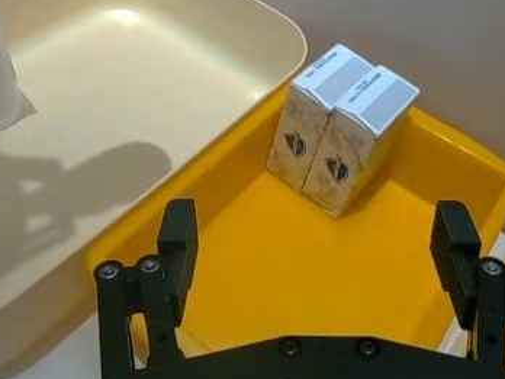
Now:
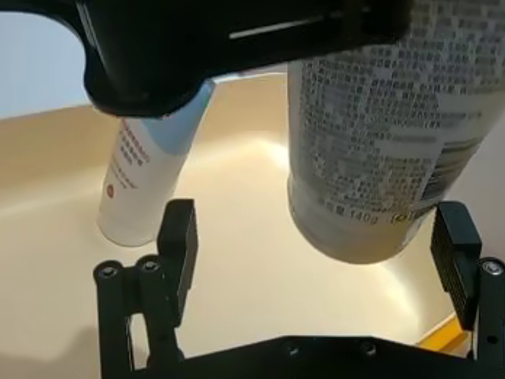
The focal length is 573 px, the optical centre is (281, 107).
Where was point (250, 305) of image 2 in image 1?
[124, 143]
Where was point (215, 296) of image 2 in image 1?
[89, 146]
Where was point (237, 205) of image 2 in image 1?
[94, 70]
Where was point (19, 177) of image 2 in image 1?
out of view
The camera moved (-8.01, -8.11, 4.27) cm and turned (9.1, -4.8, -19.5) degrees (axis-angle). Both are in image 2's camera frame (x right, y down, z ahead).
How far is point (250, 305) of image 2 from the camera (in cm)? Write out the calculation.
In image 1: (124, 143)
Lens distortion: small
Corrected for the turn = (124, 143) rotated by (-9.1, 4.8, 19.5) degrees = (153, 186)
Disparity in y = 186 − 305 = -119 px
Pixels from centre = 186 − 107 = 79 px
Depth = (focal length × move down − pixels from centre × move ahead) ÷ disparity = (573 × (-8.11) − 79 × 4.27) ÷ (-119) = (-4647.03 − 337.33) ÷ (-119) = -4984.36 ÷ (-119) = 41.9 cm
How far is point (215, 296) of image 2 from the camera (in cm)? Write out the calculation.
In image 1: (89, 146)
Lens distortion: small
Corrected for the turn = (89, 146) rotated by (-9.1, 4.8, 19.5) degrees = (121, 177)
Disparity in y = 177 − 296 = -119 px
Pixels from centre = 177 − 107 = 70 px
Depth = (focal length × move down − pixels from centre × move ahead) ÷ disparity = (573 × (-8.11) − 70 × 4.27) ÷ (-119) = (-4647.03 − 298.9) ÷ (-119) = -4945.93 ÷ (-119) = 41.6 cm
